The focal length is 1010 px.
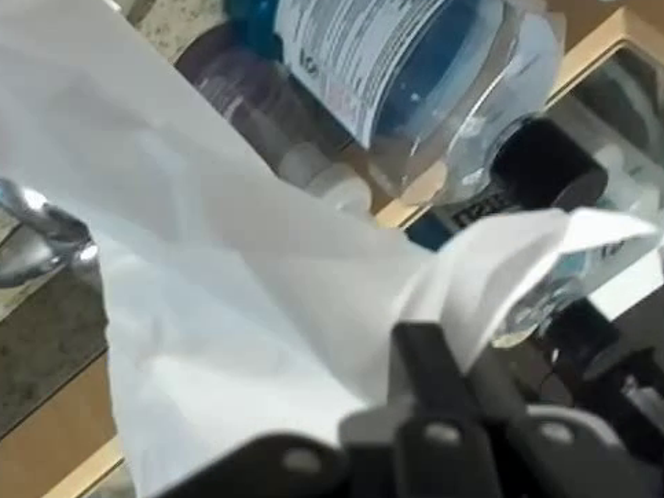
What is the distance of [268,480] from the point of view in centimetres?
11.5

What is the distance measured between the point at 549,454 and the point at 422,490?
0.068 ft

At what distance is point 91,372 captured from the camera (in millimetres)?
678

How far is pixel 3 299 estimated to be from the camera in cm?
68.9

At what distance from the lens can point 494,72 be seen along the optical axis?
548 millimetres

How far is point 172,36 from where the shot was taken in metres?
0.63

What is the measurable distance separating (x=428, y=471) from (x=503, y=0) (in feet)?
1.55

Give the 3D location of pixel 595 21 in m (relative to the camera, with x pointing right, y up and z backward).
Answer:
(0.179, 0.155, -0.710)

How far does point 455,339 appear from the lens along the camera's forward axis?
16.3cm

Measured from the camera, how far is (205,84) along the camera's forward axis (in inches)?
25.66

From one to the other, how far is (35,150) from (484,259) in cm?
8.8

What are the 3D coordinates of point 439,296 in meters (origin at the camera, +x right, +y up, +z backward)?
(0.018, -0.008, -0.172)

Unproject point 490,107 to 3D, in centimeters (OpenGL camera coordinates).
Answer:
(8.6, 7.8, -56.8)

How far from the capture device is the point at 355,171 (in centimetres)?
65.8

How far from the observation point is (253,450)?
12.0cm
